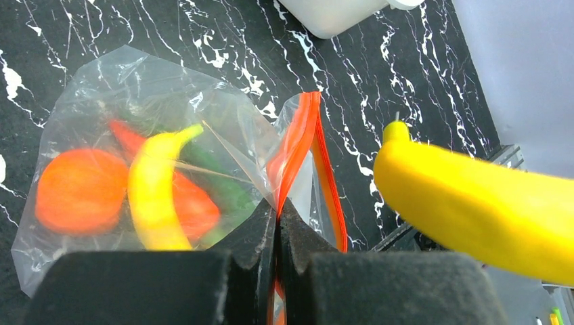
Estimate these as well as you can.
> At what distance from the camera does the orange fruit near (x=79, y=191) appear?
25.0 centimetres.
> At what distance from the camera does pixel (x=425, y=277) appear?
3.2 centimetres.
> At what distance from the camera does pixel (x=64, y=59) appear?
27.1 centimetres.
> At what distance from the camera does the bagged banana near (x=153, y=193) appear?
23.8 centimetres.
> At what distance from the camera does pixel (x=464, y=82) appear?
57.8 centimetres.
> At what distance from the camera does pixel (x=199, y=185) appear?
26.4 centimetres.
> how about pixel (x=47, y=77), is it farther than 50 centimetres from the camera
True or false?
False.
